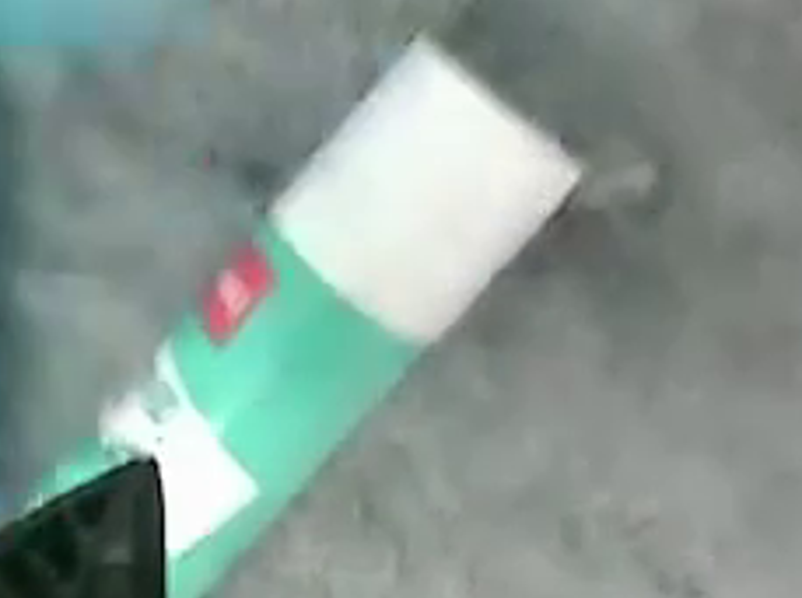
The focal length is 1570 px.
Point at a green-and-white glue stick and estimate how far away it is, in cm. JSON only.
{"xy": [432, 183], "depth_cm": 14.4}
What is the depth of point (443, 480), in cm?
16.9
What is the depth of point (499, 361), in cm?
16.5
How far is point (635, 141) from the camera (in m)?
0.158
